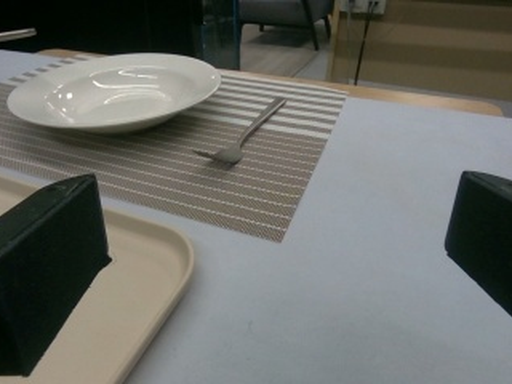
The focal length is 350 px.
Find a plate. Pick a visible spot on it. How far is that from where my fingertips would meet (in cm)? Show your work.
Where the fingertips would meet: at (278, 212), depth ≈ 11.2 cm
Plate: at (111, 88), depth ≈ 42.2 cm
Forward = object depth − fingertip depth = 42.2 − 11.2 = 31.0 cm
Right of the fingertips ≈ -17.8 cm
Down from the fingertips ≈ -13.2 cm
Total distance = √(forward² + right² + down²) = √(31.0² + (-17.8)² + (-13.2)²) = 38.1 cm
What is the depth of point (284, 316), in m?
0.18
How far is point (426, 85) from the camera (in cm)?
142.0
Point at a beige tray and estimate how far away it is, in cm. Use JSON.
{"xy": [144, 264], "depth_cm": 20.8}
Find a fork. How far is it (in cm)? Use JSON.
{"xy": [244, 140], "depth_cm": 33.9}
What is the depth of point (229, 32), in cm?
196.0
